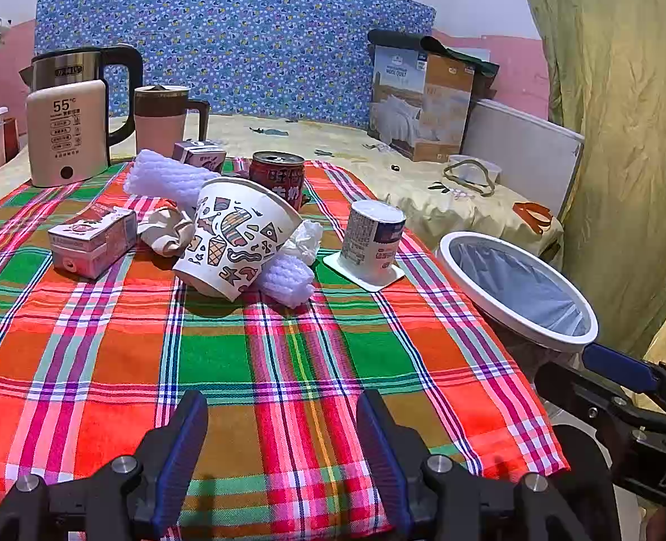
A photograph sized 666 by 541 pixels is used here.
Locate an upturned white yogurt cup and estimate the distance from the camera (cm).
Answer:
(371, 243), 28.9 cm

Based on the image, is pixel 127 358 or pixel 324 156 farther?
pixel 324 156

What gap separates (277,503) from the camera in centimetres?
12.7

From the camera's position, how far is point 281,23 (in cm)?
128.6

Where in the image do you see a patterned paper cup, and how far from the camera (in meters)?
[233, 243], 0.222 meters

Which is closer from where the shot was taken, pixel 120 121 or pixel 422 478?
pixel 422 478

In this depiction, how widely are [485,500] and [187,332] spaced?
192 mm

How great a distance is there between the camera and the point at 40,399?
0.423ft

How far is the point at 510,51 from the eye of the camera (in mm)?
1225

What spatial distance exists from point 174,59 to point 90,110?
1.119 metres

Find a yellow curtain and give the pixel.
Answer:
(637, 128)

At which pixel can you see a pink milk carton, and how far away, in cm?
(93, 243), 21.9 cm

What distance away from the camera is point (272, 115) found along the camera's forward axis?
4.981 feet

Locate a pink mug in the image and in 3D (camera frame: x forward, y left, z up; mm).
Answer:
[165, 119], at (433, 236, 230)

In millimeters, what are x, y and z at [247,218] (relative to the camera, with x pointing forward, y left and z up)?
(229, 57, 36)

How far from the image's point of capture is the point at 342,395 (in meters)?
0.189

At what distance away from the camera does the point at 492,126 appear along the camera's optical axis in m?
1.369

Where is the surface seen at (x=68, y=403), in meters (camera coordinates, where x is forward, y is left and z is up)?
(0.135, 0.140, -0.068)

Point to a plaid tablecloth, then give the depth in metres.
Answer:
[233, 358], 0.196 metres

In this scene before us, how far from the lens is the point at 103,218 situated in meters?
0.249

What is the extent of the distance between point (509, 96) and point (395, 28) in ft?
2.169

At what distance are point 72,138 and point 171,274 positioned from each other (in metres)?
0.340

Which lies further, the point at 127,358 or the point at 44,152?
the point at 44,152
